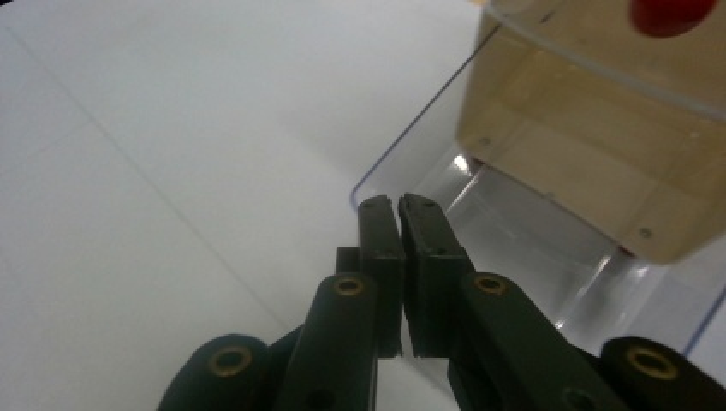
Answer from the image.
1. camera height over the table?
7.7 inches
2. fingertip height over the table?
3.7 inches
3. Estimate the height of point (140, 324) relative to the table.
0.0 inches
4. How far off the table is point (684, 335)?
0.0 inches
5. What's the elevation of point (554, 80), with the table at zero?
1.0 inches
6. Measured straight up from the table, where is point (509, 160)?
0.7 inches
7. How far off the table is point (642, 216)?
0.8 inches
